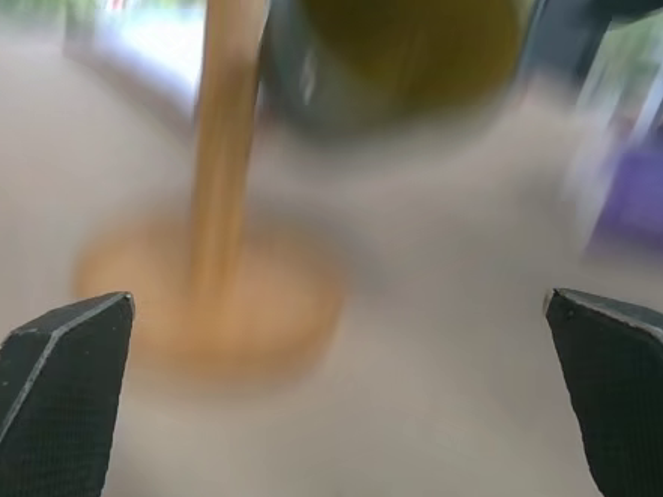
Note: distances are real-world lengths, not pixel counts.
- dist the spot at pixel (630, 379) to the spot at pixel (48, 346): 7.2 cm
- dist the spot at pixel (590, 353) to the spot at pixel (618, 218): 33.5 cm
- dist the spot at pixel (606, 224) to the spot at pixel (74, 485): 38.7 cm
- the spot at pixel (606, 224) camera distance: 39.3 cm
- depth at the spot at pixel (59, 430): 6.6 cm
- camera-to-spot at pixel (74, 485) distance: 7.0 cm
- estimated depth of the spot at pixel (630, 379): 7.8 cm
